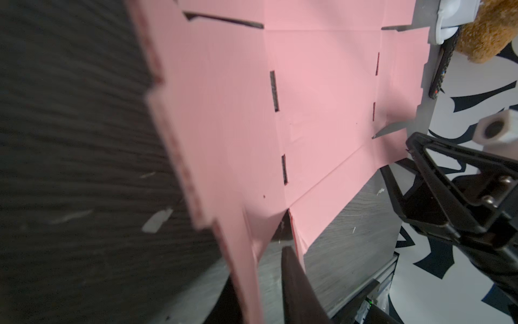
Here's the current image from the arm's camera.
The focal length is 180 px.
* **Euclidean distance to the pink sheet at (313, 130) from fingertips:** 78 millimeters
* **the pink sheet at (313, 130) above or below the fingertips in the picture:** above
